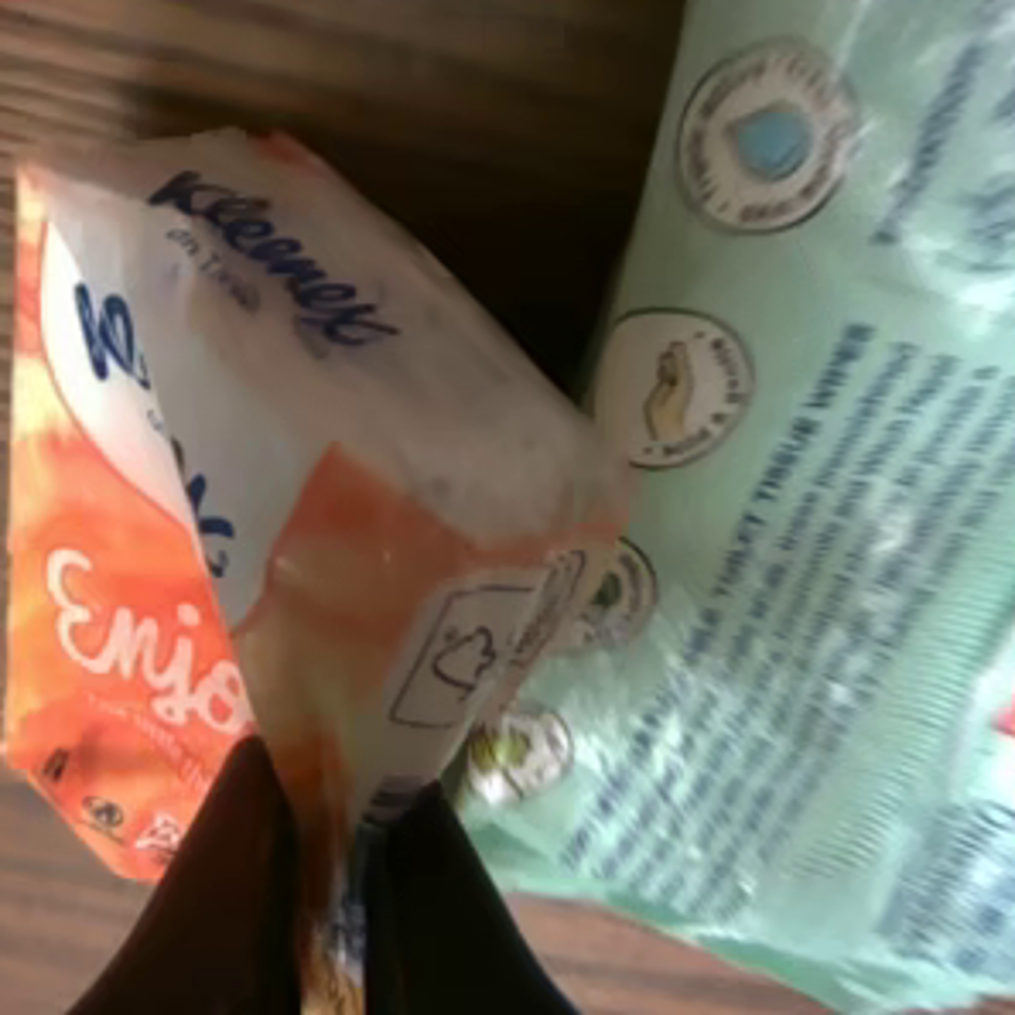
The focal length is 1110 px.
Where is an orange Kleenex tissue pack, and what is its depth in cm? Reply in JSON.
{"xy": [322, 500], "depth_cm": 7.0}
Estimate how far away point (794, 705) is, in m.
0.09
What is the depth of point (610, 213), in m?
0.10
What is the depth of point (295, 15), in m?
0.10
